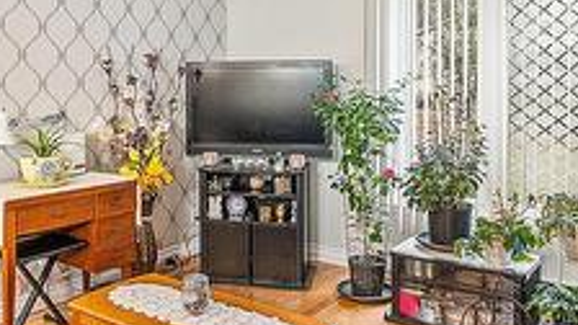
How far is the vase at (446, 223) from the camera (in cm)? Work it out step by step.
Edge pixels: (427, 225), (471, 225)
Physical size ≈ 23.4 cm
Size in the image = 471 − 427 = 44 px
Focal length ≈ 620 px
Distance from the camera = focal length × physical size ÷ size in the image = 620 × 23.4 ÷ 44 = 329.7 cm
